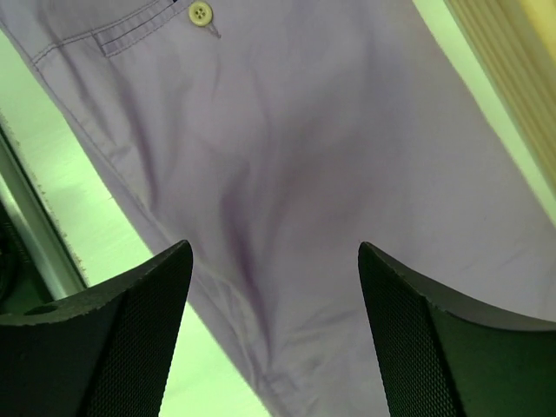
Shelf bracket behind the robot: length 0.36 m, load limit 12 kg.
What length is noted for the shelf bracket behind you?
0.36 m

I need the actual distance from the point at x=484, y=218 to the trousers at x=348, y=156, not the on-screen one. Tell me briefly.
Just about 0.097 m.

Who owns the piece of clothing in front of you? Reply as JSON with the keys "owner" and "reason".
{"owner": null, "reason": "The photo can't show who owns the clothing."}

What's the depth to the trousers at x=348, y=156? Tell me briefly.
0.224 m or so.

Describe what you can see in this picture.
A greyish-purple garment with a yellowish button and a stitched seam lies across a pale surface, with two dark gripper fingers in the foreground, a metallic rail at the left and a ridged tan object at the top right.

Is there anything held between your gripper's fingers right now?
No, the fingers are apart and nothing is gripped between them.

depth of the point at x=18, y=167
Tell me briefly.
The point at x=18, y=167 sits about 0.239 m away.

